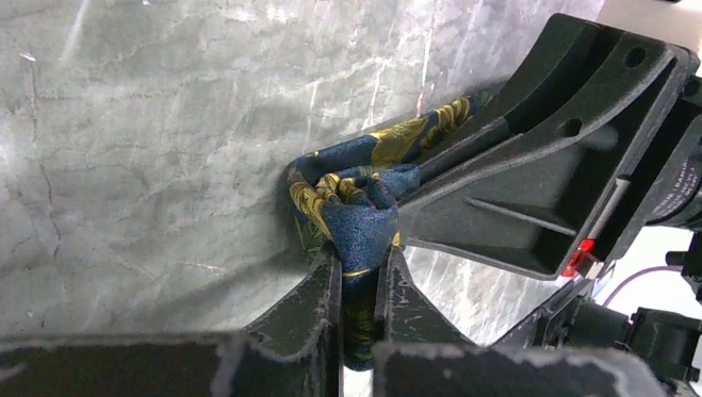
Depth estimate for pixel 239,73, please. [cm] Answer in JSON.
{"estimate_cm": 13.8}
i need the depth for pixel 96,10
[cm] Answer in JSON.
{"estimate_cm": 10.8}
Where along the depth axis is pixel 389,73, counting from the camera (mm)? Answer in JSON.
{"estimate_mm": 189}
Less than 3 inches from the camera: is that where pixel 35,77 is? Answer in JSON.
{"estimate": false}
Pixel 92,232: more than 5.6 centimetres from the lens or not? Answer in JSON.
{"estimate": true}
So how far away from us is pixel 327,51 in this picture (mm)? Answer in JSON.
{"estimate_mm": 161}
